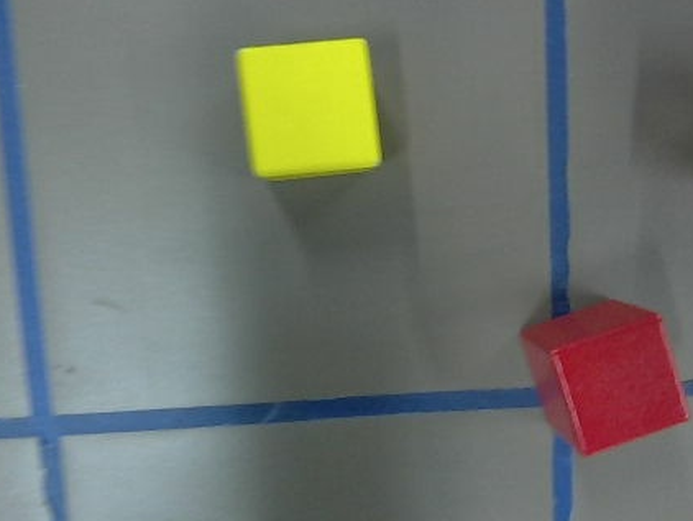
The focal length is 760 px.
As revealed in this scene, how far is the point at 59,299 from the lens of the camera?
348 millimetres

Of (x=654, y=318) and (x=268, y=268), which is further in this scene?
(x=268, y=268)

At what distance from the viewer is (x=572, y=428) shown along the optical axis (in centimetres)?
31.4

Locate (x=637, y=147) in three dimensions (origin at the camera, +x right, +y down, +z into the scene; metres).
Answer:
(0.135, -0.053, 0.349)

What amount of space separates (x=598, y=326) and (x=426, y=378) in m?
0.083

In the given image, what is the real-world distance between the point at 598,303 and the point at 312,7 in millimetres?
188

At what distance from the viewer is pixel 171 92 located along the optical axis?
341mm

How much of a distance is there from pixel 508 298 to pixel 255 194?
12.6 cm

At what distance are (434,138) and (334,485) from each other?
169mm

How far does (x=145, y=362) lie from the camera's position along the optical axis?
0.351m

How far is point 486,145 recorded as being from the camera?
347 millimetres

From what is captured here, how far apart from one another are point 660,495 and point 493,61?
0.733 feet

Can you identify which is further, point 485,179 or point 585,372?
point 485,179

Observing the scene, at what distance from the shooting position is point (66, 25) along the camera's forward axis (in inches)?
13.30

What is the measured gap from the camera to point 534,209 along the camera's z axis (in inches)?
13.79

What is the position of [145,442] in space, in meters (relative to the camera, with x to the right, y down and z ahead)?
(-0.093, 0.084, 0.354)

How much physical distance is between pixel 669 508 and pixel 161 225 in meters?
0.278

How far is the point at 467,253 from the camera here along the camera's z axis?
1.152 ft

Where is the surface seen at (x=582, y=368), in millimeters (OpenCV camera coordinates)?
(96, 44, 307)

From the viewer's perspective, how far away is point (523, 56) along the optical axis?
1.128ft
